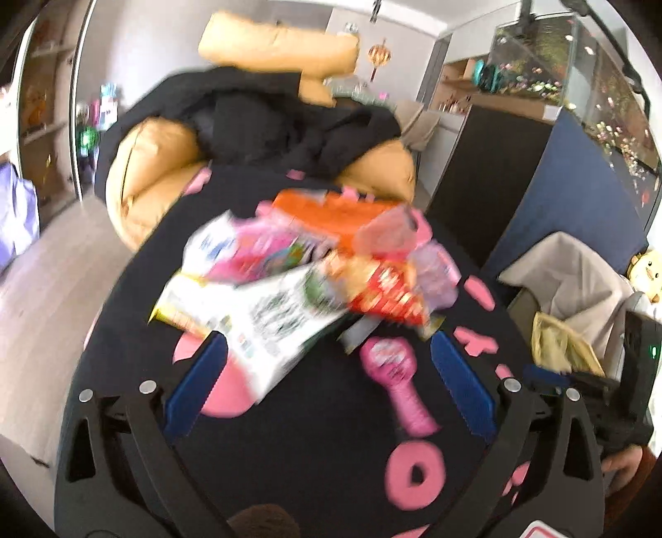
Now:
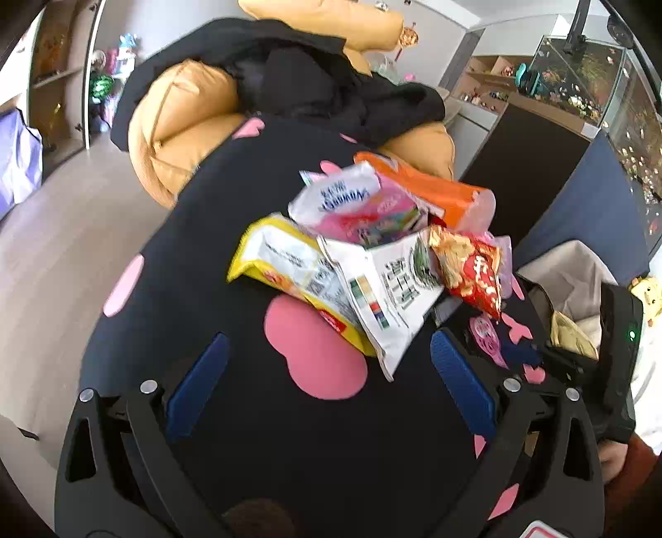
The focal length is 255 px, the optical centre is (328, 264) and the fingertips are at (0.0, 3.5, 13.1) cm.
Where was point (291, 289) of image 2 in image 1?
[190, 328]
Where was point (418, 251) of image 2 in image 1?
[313, 281]
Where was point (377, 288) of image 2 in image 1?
[244, 324]
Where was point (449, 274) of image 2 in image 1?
[354, 297]
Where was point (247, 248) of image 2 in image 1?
[160, 297]
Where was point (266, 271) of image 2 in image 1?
[169, 314]
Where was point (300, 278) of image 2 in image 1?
[197, 318]
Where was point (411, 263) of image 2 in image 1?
[302, 294]
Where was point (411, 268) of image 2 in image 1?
[301, 298]
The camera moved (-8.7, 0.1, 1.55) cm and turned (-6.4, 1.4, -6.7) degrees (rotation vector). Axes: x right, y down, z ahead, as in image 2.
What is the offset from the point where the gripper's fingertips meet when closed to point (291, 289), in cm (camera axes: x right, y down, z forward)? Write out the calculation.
Same point in image 1: (190, 328)
Lens distortion: too large to triangulate
Estimated depth ~ 14.9 cm
Right of the camera = (x - centre x) * depth / focal length = (291 - 328) * 14.9 / 255 = -2.2 cm
Down from the camera = (y - centre y) * depth / focal length = (289 - 264) * 14.9 / 255 = 1.5 cm
Offset = (right, down, depth) - fingertips = (-2.2, 1.5, 14.9) - (0.0, 3.5, 13.1) = (-2.2, -2.0, 1.8) cm
Is that point where the fingertips would close? no
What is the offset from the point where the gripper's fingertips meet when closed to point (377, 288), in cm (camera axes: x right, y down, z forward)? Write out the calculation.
Same point in image 1: (244, 324)
Lens distortion: small
Without the rotation = (244, 324) rotated by (6.4, -1.4, 6.7) degrees = (234, 285)
Disparity in x = 234 - 377 = -143 px
Pixels from centre = 234 - 328 = -94 px
Depth = (focal length * move right - pixels from centre * move ahead) / disparity = (255 * (-8.7) - (-94) * 1.55) / (-143) = (-2218.5 - (-145.7)) / (-143) = -2072.8 / (-143) = 14.5 cm
Right of the camera = (x - centre x) * depth / focal length = (377 - 328) * 14.5 / 255 = 2.8 cm
Down from the camera = (y - centre y) * depth / focal length = (288 - 264) * 14.5 / 255 = 1.4 cm
Offset = (right, down, depth) - fingertips = (2.8, 1.4, 14.5) - (0.0, 3.5, 13.1) = (2.8, -2.1, 1.4) cm
Is that point where the fingertips would close? no
